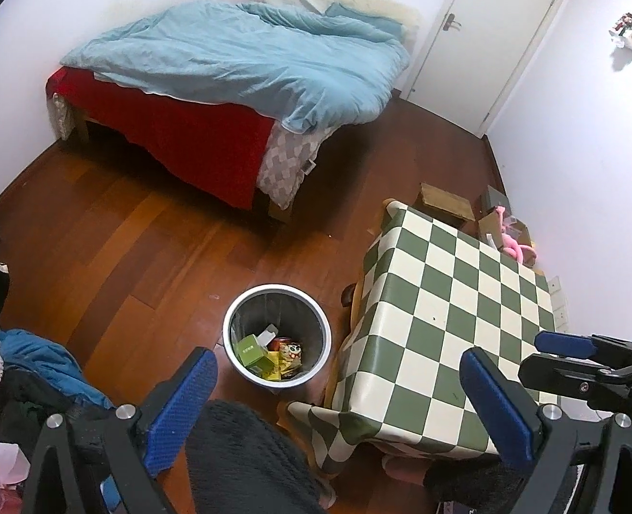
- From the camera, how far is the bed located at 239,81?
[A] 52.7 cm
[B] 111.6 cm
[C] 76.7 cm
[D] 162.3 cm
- [C]
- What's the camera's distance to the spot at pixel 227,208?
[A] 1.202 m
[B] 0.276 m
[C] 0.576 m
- [A]
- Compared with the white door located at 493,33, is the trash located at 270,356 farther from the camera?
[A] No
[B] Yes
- [A]
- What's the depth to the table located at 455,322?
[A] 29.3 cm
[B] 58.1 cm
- [B]
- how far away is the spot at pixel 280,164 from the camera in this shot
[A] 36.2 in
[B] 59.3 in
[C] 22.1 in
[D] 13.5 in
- [A]
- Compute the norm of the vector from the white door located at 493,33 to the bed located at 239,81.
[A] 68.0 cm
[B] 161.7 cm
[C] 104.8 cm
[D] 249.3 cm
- [D]
